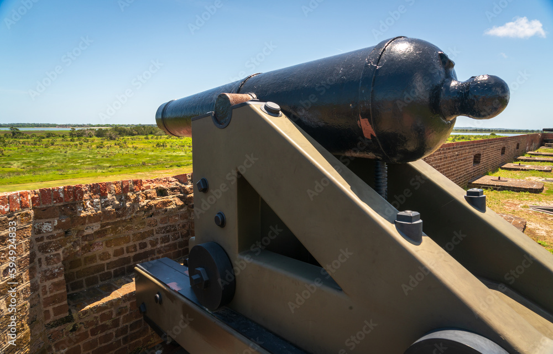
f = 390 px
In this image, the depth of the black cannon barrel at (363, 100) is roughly 2.08 metres.
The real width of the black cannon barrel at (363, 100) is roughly 0.57 metres.
